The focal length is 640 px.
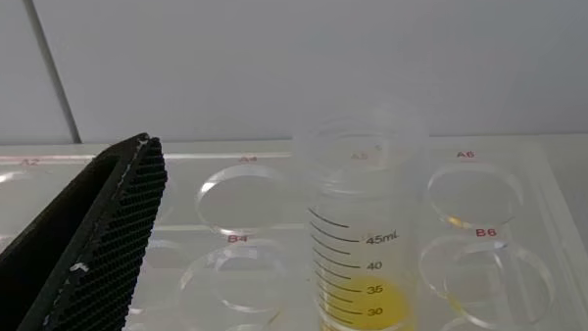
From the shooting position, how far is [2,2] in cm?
29.7

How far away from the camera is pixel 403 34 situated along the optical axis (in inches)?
11.75

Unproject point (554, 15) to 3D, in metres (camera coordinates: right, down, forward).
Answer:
(0.121, -0.070, 0.288)

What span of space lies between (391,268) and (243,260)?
0.120m

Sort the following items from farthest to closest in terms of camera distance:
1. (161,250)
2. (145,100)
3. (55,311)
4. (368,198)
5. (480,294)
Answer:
1. (145,100)
2. (161,250)
3. (480,294)
4. (368,198)
5. (55,311)

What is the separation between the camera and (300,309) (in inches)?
9.35

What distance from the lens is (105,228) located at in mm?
101

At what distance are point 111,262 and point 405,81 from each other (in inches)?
9.28

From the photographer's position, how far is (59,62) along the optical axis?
0.316 m

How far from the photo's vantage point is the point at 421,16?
292 millimetres

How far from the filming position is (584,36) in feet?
0.965

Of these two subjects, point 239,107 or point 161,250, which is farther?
point 239,107

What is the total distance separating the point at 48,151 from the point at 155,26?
3.71 inches

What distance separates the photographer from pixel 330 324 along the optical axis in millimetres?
170

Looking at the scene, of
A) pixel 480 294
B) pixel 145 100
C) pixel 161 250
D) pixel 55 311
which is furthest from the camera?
pixel 145 100

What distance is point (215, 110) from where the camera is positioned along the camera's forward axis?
0.331 m

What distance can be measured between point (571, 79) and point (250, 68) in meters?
0.161

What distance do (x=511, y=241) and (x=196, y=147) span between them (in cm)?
16.8

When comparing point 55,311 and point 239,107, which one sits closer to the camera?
point 55,311

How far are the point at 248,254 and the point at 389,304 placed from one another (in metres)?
0.113

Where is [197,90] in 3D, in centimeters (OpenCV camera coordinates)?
(-4.7, -3.7, 32.3)

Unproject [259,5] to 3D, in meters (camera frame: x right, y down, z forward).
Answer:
(-0.015, -0.072, 0.292)

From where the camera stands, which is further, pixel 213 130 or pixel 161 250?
pixel 213 130
